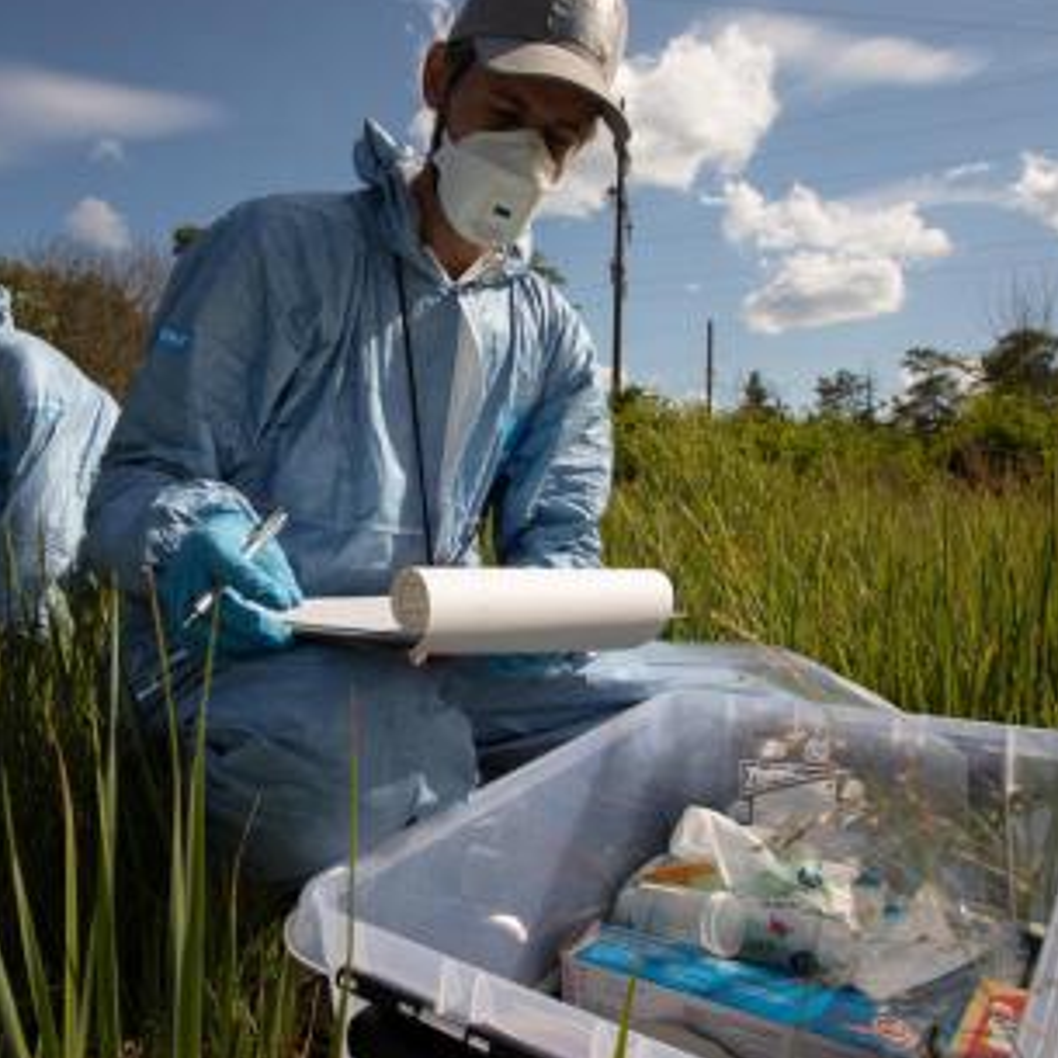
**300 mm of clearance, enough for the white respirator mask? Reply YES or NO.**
YES

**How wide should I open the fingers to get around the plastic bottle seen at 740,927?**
45 mm

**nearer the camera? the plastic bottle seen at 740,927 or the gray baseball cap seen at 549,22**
the plastic bottle

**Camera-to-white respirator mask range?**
1201 mm

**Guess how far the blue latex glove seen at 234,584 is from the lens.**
1015 mm

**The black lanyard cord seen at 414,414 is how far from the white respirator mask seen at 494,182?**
254 mm

